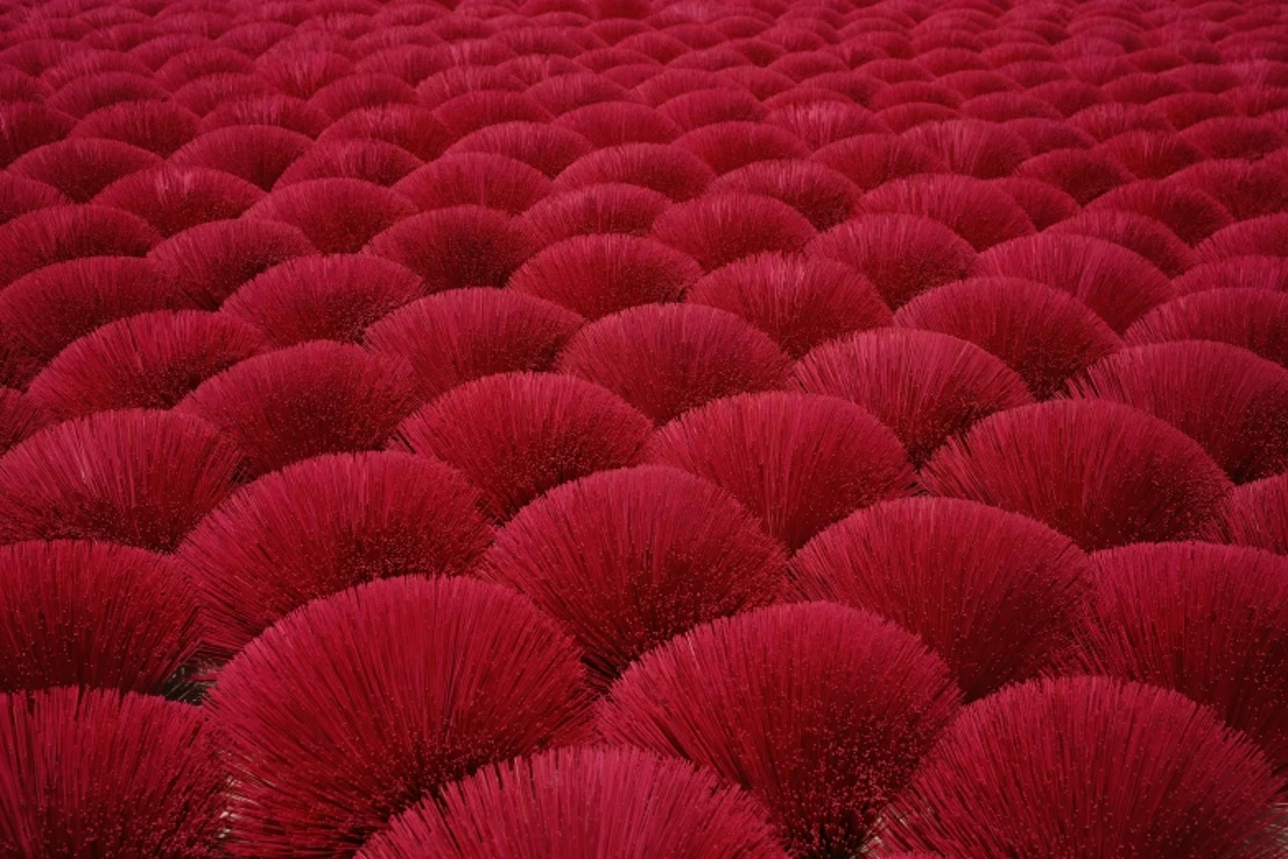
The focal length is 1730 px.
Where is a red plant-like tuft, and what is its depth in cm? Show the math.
Position in the image: (385, 708)
Endpoints: (234, 774), (563, 636)
Apparent size = sqrt((563 - 234)**2 + (774 - 636)**2) = 357 px
Physical size ~ 63.1 cm
Depth = focal length * physical size / apparent size = 1730 * 63.1 / 357 = 305.8 cm
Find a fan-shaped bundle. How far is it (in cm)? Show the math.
Position in the image: (792, 715)
Endpoints: (611, 691), (940, 731)
Apparent size = sqrt((940 - 611)**2 + (731 - 691)**2) = 331 px
Physical size ~ 58.9 cm
Depth = focal length * physical size / apparent size = 1730 * 58.9 / 331 = 307.8 cm
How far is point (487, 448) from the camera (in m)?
3.77
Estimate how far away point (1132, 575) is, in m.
3.38
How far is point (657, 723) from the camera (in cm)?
309.0
